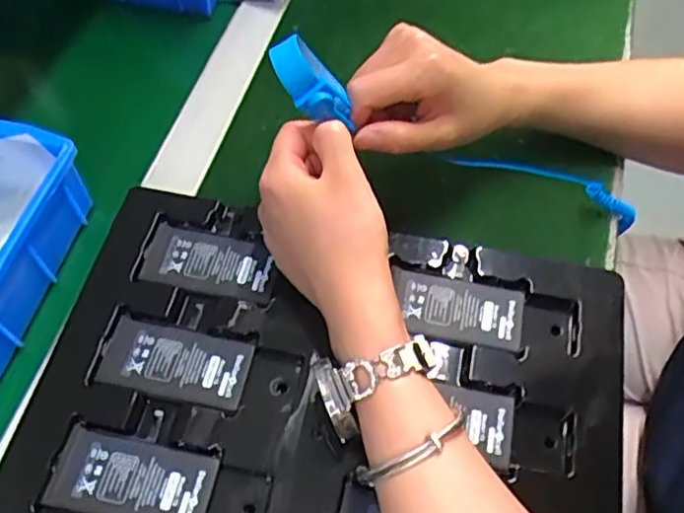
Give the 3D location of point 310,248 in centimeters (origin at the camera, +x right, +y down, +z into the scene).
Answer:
(-1.7, -0.5, 34.7)

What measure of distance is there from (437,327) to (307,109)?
0.151m

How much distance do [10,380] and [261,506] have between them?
0.183m

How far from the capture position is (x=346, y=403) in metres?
0.317

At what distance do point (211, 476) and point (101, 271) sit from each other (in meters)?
0.151

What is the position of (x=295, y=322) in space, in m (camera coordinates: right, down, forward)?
(-0.029, 0.040, 0.392)

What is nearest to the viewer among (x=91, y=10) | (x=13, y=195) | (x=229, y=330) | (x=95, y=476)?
(x=95, y=476)

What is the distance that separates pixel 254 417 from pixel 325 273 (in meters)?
0.097

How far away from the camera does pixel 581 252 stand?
0.453m

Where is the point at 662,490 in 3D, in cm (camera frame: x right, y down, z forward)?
(21.8, 15.9, 43.6)

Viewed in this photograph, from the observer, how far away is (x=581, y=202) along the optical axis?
0.462m

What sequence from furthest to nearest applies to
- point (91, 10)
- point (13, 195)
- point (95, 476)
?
point (91, 10) → point (13, 195) → point (95, 476)

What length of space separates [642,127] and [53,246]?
0.428 meters

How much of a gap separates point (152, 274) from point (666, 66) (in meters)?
0.407

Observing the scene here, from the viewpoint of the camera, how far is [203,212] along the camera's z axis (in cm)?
43.3

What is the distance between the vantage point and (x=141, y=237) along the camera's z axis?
1.396 ft

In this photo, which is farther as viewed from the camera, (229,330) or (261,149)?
(261,149)

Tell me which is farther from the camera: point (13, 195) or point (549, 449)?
point (13, 195)

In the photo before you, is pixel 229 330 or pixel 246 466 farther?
pixel 229 330

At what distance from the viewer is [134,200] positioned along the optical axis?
433 mm

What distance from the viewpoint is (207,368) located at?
1.250 ft

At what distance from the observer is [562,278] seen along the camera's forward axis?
1.321ft

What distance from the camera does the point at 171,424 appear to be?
36.7 cm
